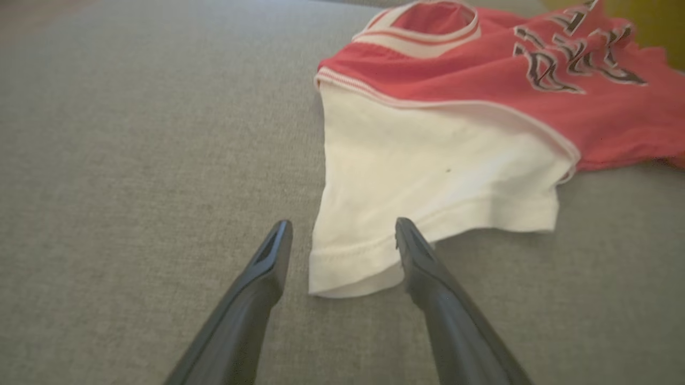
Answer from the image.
* **the surface at (x=256, y=17) distance to camera:** 246 millimetres
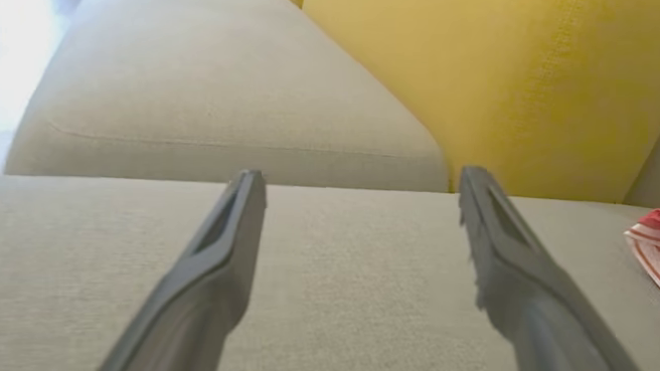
* **the surface at (x=162, y=79) distance to camera:** 637 millimetres
